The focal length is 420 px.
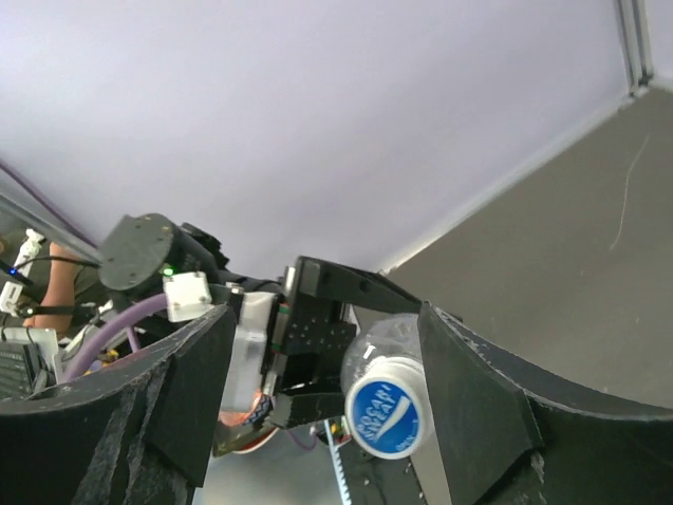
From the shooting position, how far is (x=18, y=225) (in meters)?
0.701

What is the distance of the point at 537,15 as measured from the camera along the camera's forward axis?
2.303 feet

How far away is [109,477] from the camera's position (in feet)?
0.215

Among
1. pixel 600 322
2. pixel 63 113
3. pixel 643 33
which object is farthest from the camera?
pixel 643 33

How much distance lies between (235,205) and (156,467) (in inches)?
29.03

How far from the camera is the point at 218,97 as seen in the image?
26.31 inches

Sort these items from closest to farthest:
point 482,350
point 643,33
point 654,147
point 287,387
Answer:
1. point 482,350
2. point 287,387
3. point 654,147
4. point 643,33

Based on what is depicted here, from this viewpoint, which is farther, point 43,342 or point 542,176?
point 542,176

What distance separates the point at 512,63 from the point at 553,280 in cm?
39.7

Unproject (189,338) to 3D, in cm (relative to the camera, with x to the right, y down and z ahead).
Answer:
(-3.8, 2.2, 10.7)

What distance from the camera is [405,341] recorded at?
7.38 inches

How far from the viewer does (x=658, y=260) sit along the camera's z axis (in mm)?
582

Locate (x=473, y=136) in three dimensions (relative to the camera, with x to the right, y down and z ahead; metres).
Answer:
(0.272, -0.229, 0.817)

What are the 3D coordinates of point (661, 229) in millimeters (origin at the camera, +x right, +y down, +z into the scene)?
(480, -33, 602)

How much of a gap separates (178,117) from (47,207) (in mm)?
284

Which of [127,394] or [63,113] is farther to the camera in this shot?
[63,113]

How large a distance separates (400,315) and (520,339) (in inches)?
19.83

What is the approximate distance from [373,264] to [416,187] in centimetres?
20.8

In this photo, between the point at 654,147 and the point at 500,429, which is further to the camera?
the point at 654,147

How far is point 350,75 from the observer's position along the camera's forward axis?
693 millimetres

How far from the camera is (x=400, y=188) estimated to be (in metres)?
0.851

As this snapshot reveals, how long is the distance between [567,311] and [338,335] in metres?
0.473

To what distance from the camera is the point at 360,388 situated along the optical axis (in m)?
0.147
